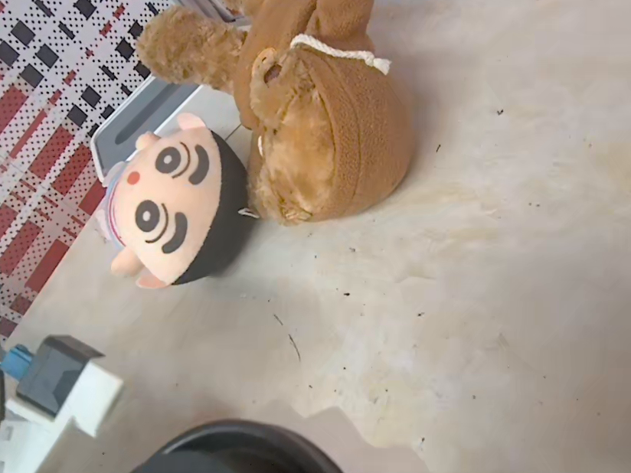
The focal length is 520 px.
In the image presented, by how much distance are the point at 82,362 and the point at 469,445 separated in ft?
0.65

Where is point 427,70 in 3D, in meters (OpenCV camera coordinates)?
(0.094, -0.132, 0.442)

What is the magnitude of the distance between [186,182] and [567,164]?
0.26 m

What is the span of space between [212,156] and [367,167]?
131mm

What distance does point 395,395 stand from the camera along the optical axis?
0.997ft

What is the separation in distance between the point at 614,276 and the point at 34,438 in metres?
0.30

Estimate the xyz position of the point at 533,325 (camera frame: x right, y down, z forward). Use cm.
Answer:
(11.8, 4.5, 28.5)

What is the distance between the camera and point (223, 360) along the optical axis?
0.39 m

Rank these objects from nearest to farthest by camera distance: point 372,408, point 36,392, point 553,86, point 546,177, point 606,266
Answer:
1. point 36,392
2. point 606,266
3. point 372,408
4. point 546,177
5. point 553,86

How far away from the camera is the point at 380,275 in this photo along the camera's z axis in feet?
1.16

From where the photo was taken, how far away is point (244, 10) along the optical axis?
1.595 ft

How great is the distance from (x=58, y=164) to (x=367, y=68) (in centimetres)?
48.2

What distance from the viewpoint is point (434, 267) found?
1.103 feet

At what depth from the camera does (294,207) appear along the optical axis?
1.209 feet

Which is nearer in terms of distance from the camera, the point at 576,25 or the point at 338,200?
the point at 338,200

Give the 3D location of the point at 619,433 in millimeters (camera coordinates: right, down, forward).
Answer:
(138, 84, 240)

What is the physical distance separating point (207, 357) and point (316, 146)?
177 mm

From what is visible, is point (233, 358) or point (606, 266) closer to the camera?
point (606, 266)

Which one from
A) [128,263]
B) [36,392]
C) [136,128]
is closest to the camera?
[36,392]

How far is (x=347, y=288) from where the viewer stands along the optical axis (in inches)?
14.29

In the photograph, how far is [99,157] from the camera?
0.56 meters

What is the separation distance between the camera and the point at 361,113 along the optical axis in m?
0.34

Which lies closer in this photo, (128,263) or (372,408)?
(372,408)
